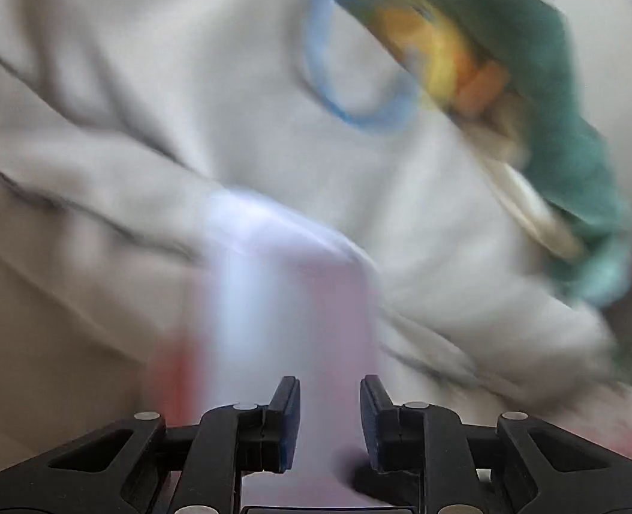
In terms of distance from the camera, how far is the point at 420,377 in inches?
25.16

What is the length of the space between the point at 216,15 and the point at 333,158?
0.222 meters

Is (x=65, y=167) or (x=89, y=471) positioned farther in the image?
(x=65, y=167)

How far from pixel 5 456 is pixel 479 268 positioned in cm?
67.1

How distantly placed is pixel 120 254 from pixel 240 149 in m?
0.202

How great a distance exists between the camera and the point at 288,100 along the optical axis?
19.36 inches

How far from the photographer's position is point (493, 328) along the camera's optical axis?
0.776 metres

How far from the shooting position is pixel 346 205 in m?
0.578

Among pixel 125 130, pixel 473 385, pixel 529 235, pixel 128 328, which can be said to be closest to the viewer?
pixel 128 328

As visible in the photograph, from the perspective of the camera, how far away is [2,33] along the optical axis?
1.196ft

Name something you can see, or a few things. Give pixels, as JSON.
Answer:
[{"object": "pale tray", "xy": [290, 314]}]

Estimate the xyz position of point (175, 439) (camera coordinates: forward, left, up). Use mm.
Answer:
(89, 31, -39)

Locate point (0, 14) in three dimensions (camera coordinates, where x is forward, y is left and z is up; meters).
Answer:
(0.352, 0.350, 0.274)

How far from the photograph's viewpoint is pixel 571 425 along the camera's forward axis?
77.7 centimetres

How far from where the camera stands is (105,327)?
0.320m

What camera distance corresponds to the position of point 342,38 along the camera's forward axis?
467 millimetres

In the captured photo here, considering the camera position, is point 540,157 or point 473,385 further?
point 473,385

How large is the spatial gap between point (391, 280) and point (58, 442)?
0.523 metres
